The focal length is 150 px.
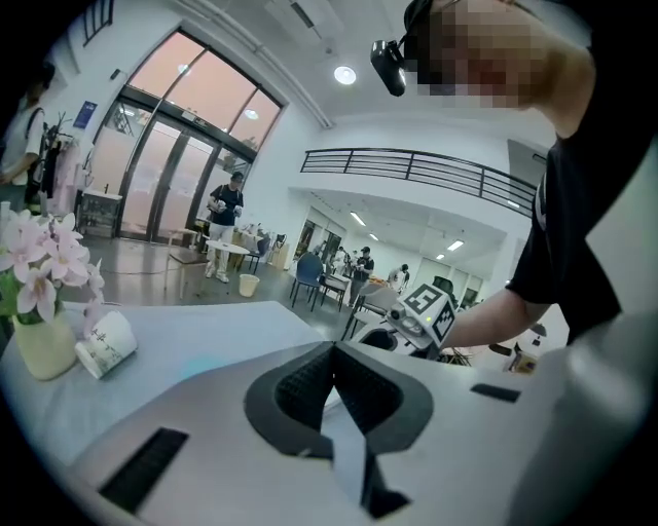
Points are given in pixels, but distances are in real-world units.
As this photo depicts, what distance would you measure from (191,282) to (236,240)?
181.2 centimetres

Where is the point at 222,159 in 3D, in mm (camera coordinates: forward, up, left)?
(2739, 2400, 2470)

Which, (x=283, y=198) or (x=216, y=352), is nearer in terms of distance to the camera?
(x=216, y=352)

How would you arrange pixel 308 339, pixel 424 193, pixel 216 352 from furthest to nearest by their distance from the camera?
pixel 424 193, pixel 308 339, pixel 216 352

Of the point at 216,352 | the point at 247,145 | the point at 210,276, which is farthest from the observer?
the point at 247,145

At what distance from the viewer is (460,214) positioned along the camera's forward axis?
2.268m

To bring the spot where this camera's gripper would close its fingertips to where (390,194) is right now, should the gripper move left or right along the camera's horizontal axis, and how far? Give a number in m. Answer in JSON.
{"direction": "right", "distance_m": 1.193}

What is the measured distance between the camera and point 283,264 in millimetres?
4741

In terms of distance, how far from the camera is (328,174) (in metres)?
3.638

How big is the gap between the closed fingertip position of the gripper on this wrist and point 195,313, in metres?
0.398

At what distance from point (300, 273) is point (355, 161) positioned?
119.83 inches

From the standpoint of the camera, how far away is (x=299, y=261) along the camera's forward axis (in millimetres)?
2546

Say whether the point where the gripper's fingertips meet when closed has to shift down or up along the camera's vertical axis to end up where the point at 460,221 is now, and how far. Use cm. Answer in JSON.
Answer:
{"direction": "up", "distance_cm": 89.3}

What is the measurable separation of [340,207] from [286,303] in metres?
3.625

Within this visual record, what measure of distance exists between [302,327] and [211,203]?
7.570 feet

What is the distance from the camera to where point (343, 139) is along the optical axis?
368.1 centimetres

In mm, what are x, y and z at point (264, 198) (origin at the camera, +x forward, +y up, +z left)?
(3745, 1733, 1736)

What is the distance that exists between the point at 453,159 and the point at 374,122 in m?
2.363

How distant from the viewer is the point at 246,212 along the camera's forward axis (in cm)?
346.0

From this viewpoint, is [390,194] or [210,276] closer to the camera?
[210,276]

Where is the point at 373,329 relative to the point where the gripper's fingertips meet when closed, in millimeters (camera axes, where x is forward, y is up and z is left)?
(162, -67, -71)

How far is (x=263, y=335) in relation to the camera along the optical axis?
353mm

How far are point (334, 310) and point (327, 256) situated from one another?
2.872m

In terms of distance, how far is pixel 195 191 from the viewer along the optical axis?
99.77 inches

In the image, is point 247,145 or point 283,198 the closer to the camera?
point 247,145

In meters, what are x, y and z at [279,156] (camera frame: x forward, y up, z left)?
(3.564, 2.884, 1.378)

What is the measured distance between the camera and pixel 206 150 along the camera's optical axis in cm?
233.9
